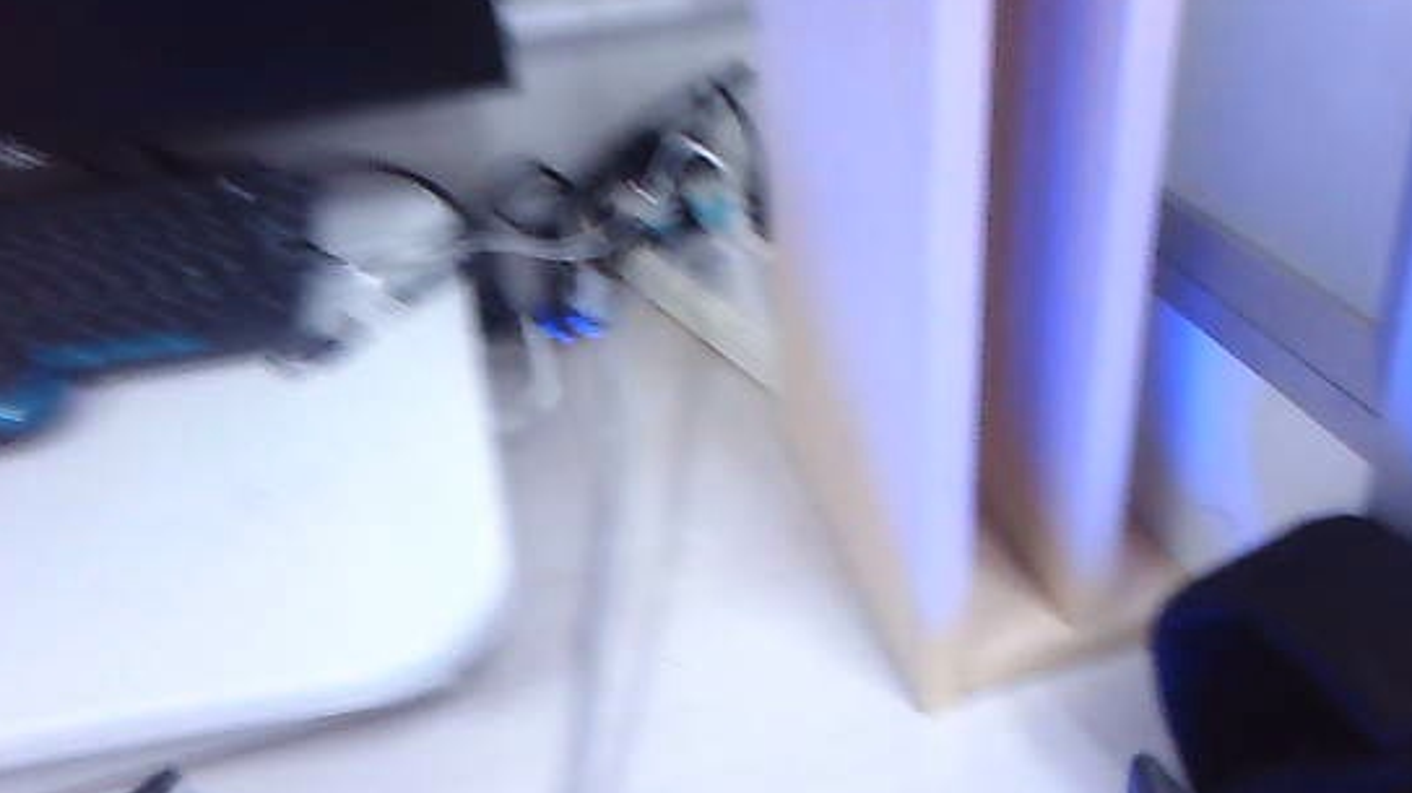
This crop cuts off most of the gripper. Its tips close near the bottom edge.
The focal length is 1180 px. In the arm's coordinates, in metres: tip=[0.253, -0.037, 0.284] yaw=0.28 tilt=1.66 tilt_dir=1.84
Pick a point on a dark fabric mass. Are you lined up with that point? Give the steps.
Dark fabric mass: pixel (1376, 731)
Spot straight below the gripper: below the picture
Gap right in the picture ≈ 0.145 m
Gap up in the picture ≈ 0.160 m
Picture right, in the arm's axes = (cos(yaw), sin(yaw)) = (cos(0.28), sin(0.28)) = (0.961, 0.276)
Picture up, in the arm's axes = (-sin(yaw), cos(yaw)) = (-0.276, 0.961)
Move = gap right × picture right + gap up × picture up = 0.145 × (0.961, 0.276) + 0.160 × (-0.276, 0.961) = (0.095, 0.194) m
New position = tip + move = (0.253, -0.037) + (0.095, 0.194) = (0.348, 0.157) m
Distance to move = √(0.095² + 0.194²) = 0.216 m
Lined up (within 0.02 m)? 0.216 ≥ 0.02, so no
